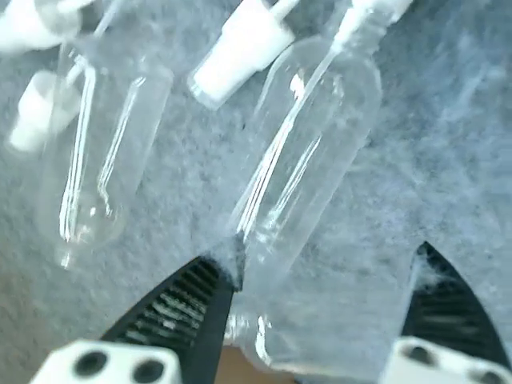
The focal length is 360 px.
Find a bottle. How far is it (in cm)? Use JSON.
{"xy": [318, 104], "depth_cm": 15.0}
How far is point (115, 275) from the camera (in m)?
0.220
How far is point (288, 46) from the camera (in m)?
0.144
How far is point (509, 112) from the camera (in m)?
0.134
